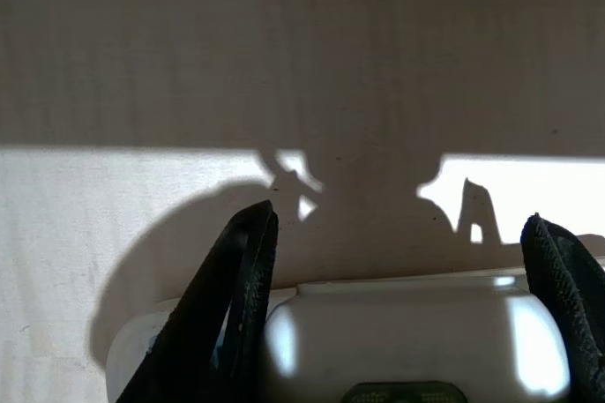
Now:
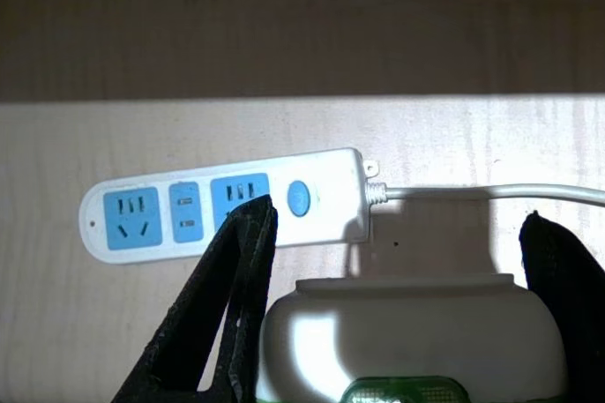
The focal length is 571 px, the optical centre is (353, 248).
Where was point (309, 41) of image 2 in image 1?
[483, 96]
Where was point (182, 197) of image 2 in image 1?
hidden
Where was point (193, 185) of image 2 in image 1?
hidden
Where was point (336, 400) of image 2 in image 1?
moved
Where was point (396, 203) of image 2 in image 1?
out of view
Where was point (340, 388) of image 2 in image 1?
moved
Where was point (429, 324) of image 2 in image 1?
on the gripper
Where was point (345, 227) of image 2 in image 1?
out of view
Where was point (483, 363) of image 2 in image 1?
on the gripper
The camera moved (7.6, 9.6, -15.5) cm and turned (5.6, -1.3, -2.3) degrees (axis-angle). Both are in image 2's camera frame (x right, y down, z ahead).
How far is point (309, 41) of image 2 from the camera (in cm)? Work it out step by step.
Same point in image 1: (483, 96)
Lens distortion: small
With the camera's turn undone = (483, 96) rotated by (-5.6, 1.3, 2.3) degrees = (499, 159)
Disparity in x = 499 − 309 = 190 px
Pixels from centre = 499 − 353 = 146 px
Depth = (focal length × move right − pixels from centre × move ahead) ÷ disparity = (571 × 7.6 − 146 × (-15.5)) ÷ 190 = (4339.6 − (-2263)) ÷ 190 = 6602.6 ÷ 190 = 34.8 cm
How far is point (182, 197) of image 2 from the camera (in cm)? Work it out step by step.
Same point in image 1: hidden, so can't triangulate
Estimated depth ≈ 33.1 cm
